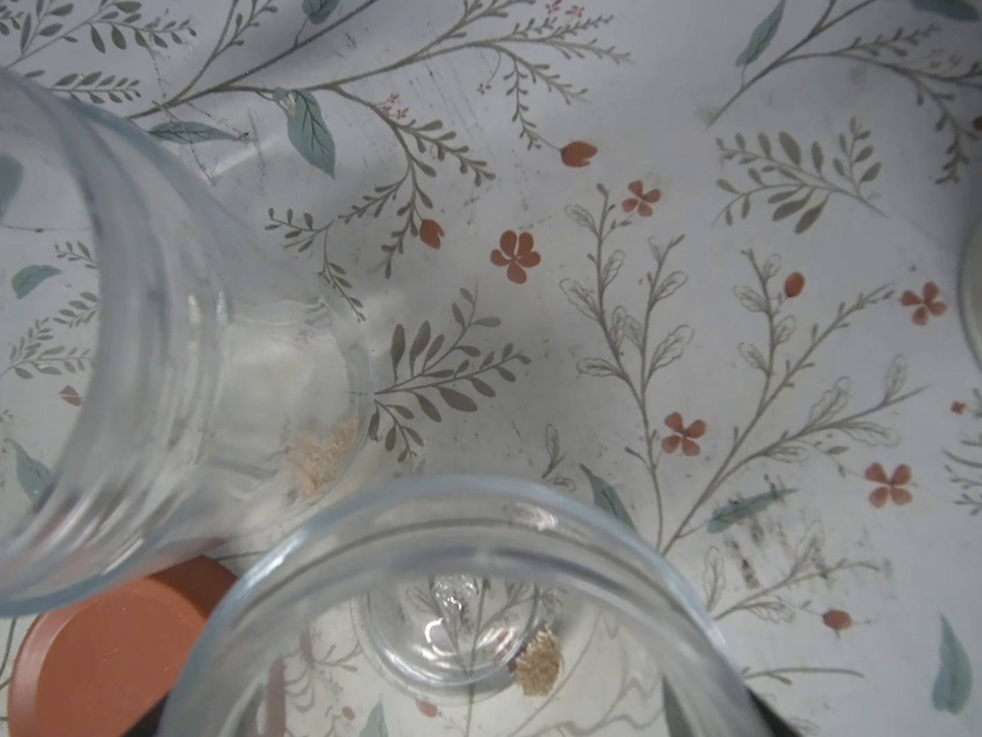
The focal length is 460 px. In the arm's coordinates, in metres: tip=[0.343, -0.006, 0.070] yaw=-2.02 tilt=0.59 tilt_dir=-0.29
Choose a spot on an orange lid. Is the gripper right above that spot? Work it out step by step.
Orange lid: at (104, 651)
Where the gripper would land: (488, 592)
Error right in the image ≈ -0.127 m
Error up in the image ≈ -0.020 m
Image right, in the arm's axes = (cos(yaw), sin(yaw)) = (cos(-2.02), sin(-2.02)) = (-0.434, -0.901)
Image up, in the arm's axes = (-sin(yaw), cos(yaw)) = (0.901, -0.434)
Move = error right × image right + error up × image up = -0.127 × (-0.434, -0.901) + (-0.020) × (0.901, -0.434) = (0.037, 0.123) m
Goal = tip + move = (0.343, -0.006) + (0.037, 0.123) = (0.380, 0.117) m
Length of the move = √(0.037² + 0.123²) = 0.128 m
Lined up (within 0.02 m)? 0.128 ≥ 0.02, so no
